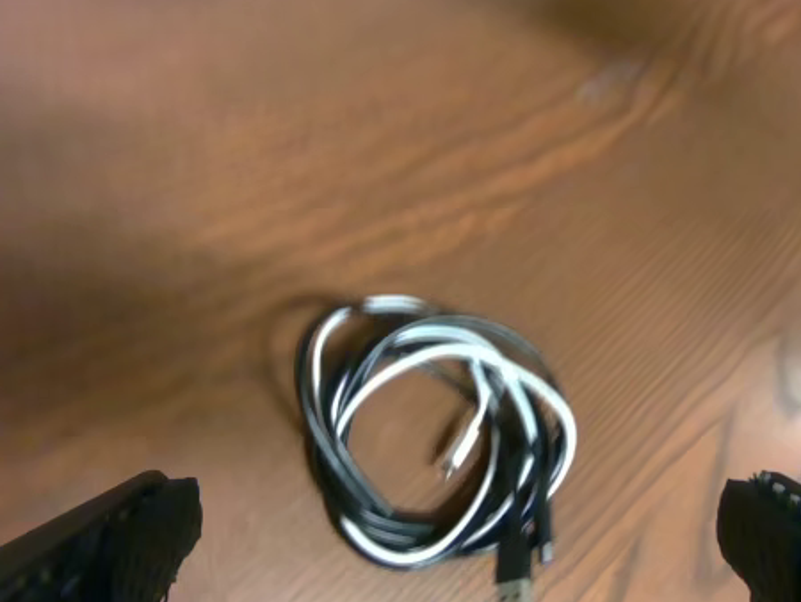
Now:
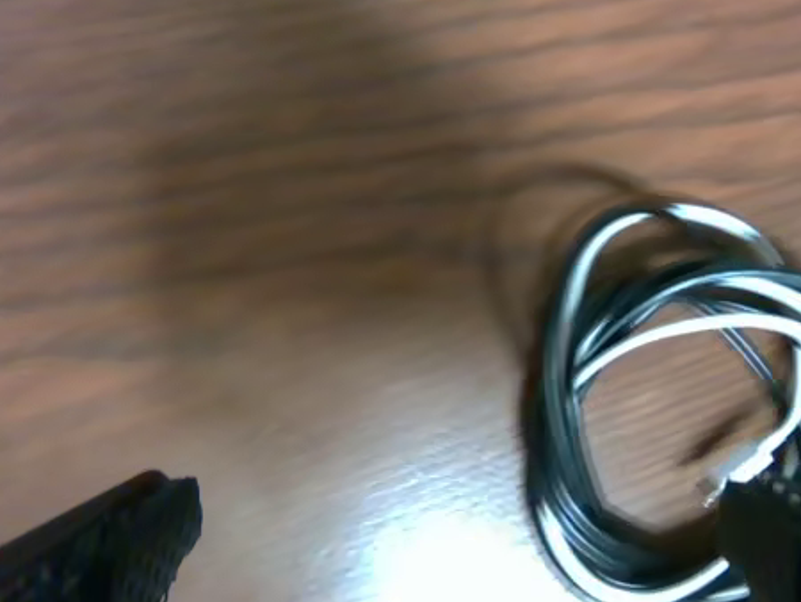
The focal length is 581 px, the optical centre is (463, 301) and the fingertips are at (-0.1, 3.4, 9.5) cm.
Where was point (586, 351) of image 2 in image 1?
[337, 409]
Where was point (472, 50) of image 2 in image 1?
[203, 240]
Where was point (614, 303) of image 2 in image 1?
[345, 370]
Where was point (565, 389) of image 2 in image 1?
[332, 439]
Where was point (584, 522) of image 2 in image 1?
[377, 519]
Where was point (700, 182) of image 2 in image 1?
[379, 283]
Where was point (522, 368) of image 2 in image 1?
[301, 437]
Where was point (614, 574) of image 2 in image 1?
[406, 545]
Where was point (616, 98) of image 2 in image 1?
[310, 248]
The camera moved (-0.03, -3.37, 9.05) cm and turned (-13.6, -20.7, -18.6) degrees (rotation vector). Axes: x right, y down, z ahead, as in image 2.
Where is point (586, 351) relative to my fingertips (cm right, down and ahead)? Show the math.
Same point in image 1: (337, 409)
Lens distortion: small
Without the rotation = (337, 409) rotated by (13.6, 20.7, 18.6) degrees = (542, 259)
Disparity in y = 259 - 351 = -92 px
Pixels from centre = 259 - 301 = -42 px
Depth = (focal length × move down - pixels from centre × move ahead) / disparity = (581 × (-3.37) - (-42) × 9.05) / (-92) = (-1957.97 - (-380.1)) / (-92) = -1577.87 / (-92) = 17.2 cm
Right of the camera = (x - centre x) × depth / focal length = (586 - 463) × 17.2 / 581 = 3.6 cm
Down from the camera = (y - centre y) × depth / focal length = (351 - 301) × 17.2 / 581 = 1.5 cm
From the fingertips = (right, down, depth) - fingertips = (3.6, 1.5, 17.2) - (-0.1, 3.4, 9.5) = (3.7, -1.9, 7.7) cm
Would the fingertips close on that exact spot? no
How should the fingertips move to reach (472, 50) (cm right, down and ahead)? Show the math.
Same point in image 1: (203, 240)
Lens distortion: small, but the parallax is too slight for a reliable depth
Depth ≈ 17.8 cm
Right of the camera = (x - centre x) × depth / focal length = (472 - 463) × 17.8 / 581 = 0.3 cm
Down from the camera = (y - centre y) × depth / focal length = (50 - 301) × 17.8 / 581 = -7.7 cm
From the fingertips = (right, down, depth) - fingertips = (0.3, -7.7, 17.8) - (-0.1, 3.4, 9.5) = (0.4, -11.1, 8.3) cm
Would the fingertips close on that exact spot? no
